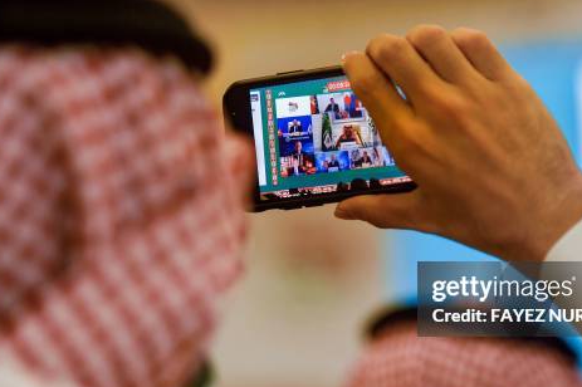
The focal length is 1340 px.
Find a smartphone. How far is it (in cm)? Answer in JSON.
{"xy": [311, 140], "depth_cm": 76.1}
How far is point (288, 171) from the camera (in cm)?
75.7
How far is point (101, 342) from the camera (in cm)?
60.8
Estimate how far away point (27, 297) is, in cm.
61.2
